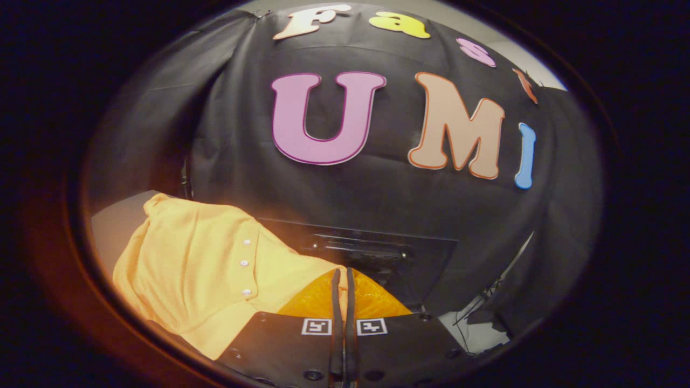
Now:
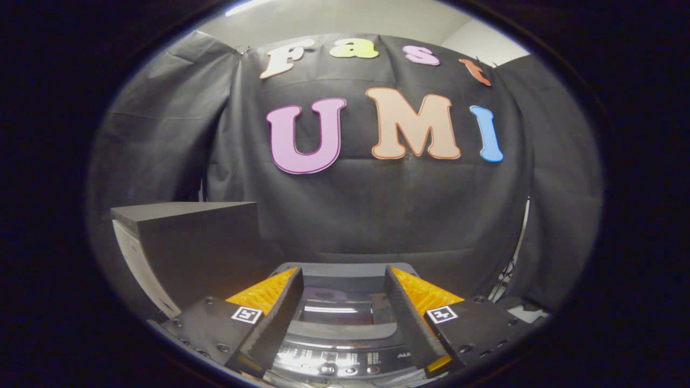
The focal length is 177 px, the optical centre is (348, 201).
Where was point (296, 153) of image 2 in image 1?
[306, 136]
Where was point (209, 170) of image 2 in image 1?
[194, 145]
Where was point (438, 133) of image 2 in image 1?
[484, 147]
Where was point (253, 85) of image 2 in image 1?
[263, 47]
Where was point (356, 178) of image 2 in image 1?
[378, 183]
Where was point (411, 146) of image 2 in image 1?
[454, 157]
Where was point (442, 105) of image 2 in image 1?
[496, 115]
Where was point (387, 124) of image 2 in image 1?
[434, 123]
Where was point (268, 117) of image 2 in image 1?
[274, 85]
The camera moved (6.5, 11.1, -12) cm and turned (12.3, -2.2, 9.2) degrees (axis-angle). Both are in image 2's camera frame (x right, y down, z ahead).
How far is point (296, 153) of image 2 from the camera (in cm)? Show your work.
Same point in image 1: (306, 136)
Lens distortion: too large to triangulate
Depth by eye ≈ 57.1 cm
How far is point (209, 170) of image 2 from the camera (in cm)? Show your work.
Same point in image 1: (194, 145)
Lens distortion: too large to triangulate
Depth by eye ≈ 56.9 cm
